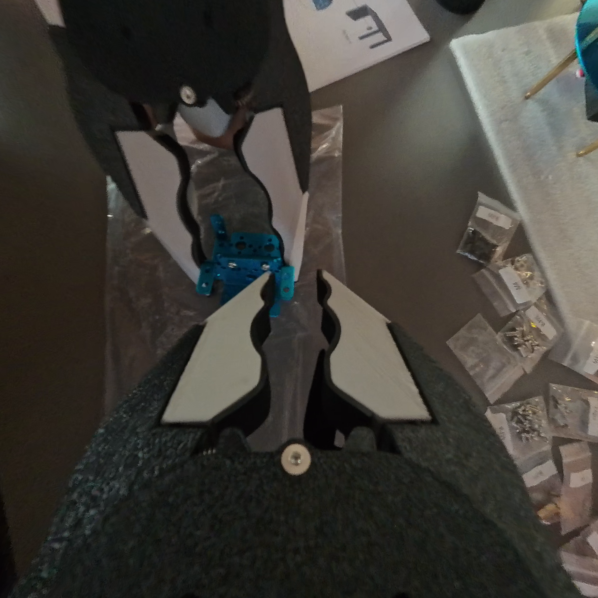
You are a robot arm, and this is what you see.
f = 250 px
* **point (566, 228) distance to camera:** 21.8 cm.
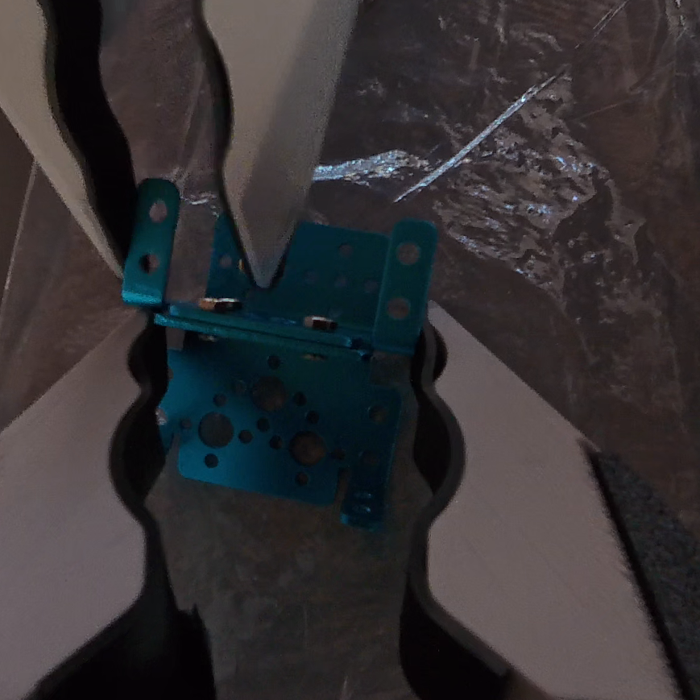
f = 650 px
* **point (489, 172) distance to camera:** 16.6 cm.
